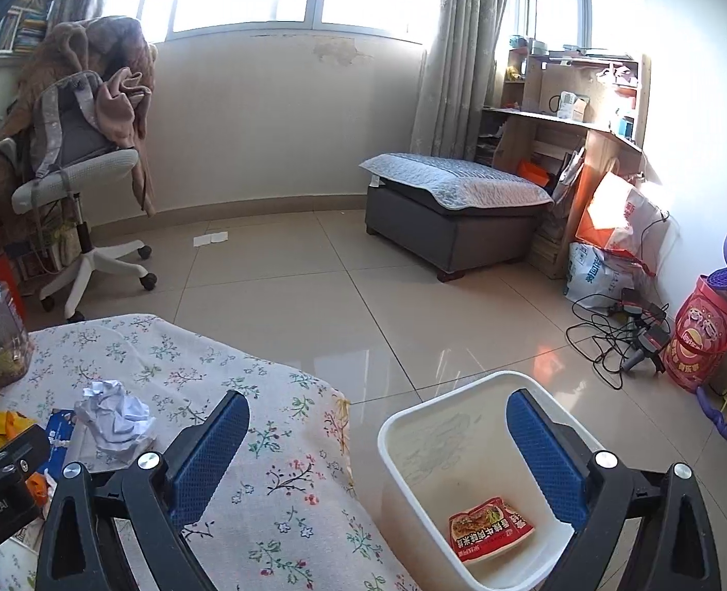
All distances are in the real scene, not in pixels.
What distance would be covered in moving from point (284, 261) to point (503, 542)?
112.5 centimetres

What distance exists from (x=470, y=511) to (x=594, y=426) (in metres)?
0.454

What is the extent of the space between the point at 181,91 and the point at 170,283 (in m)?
1.058

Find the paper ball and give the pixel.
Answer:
(114,415)

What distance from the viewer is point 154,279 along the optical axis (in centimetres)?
97.3

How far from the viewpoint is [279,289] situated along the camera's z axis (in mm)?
1029

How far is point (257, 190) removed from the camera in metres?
1.630

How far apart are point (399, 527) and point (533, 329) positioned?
826 mm

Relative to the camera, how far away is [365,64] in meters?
1.412

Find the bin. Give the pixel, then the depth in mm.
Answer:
(416, 443), 345 mm

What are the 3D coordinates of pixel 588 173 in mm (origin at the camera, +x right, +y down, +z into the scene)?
(902, -507, 983)

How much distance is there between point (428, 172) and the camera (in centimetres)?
104.4

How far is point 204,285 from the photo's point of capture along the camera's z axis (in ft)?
3.328

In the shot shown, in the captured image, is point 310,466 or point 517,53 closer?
point 310,466

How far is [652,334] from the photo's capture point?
705 millimetres

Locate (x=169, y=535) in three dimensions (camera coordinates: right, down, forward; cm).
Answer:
(-3.9, 4.6, 4.0)

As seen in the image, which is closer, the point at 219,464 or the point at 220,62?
the point at 219,464

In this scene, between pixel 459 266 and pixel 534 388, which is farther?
pixel 459 266

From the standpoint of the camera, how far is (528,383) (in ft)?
1.157
